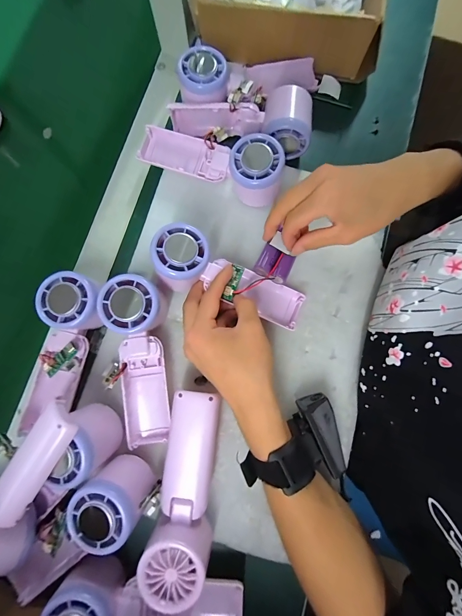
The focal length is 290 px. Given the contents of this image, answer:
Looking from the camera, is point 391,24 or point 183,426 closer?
point 183,426

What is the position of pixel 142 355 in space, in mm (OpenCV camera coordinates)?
(-87, 47, 294)

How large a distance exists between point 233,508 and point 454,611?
0.564 feet

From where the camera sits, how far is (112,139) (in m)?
0.71

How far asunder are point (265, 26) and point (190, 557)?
521 mm

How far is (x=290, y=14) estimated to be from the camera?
0.984ft

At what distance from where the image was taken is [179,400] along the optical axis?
27.0 cm

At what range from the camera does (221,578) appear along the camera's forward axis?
279 mm

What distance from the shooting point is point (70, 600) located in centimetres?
24.6

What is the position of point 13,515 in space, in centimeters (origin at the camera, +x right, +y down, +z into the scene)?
(-17.9, 17.0, 24.8)

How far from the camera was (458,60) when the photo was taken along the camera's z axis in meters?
0.47

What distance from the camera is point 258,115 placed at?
1.064 feet

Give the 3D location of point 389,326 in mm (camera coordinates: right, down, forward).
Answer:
(143, 16, 264)

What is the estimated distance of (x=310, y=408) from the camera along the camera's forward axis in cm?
27.0

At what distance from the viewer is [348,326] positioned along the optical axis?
31.3 cm

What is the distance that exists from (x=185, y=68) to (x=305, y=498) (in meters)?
0.45

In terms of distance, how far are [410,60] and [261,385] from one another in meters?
0.46

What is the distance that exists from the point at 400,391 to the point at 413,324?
57mm

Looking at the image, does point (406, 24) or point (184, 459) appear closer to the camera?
point (184, 459)

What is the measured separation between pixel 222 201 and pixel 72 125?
0.56 metres

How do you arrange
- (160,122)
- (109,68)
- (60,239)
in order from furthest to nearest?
1. (60,239)
2. (109,68)
3. (160,122)

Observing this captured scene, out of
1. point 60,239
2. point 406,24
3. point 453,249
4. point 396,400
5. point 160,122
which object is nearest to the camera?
point 453,249

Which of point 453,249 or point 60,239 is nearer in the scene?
point 453,249
